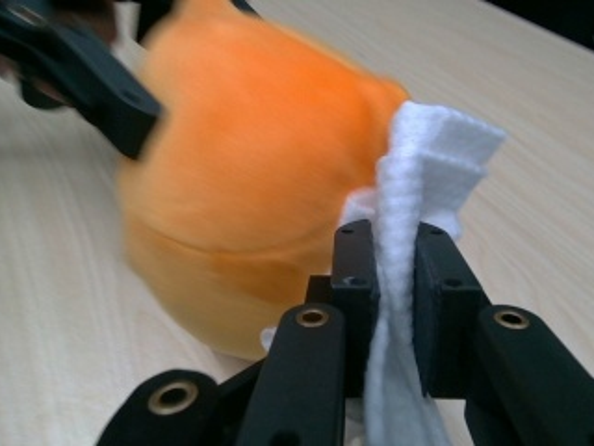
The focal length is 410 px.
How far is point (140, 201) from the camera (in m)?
0.128
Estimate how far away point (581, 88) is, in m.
0.406
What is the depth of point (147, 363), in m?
0.185
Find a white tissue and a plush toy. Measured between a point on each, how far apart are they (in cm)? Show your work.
White tissue: at (444, 144), depth ~ 10.6 cm
Plush toy: at (266, 145), depth ~ 11.6 cm
Gap in the image plane ~ 4.9 cm
Depth gap = 11.6 - 10.6 = 1.0 cm
Distance = sqrt(gap in the image plane**2 + depth gap**2) = sqrt(4.9**2 + 1.0**2) = 5.0 cm
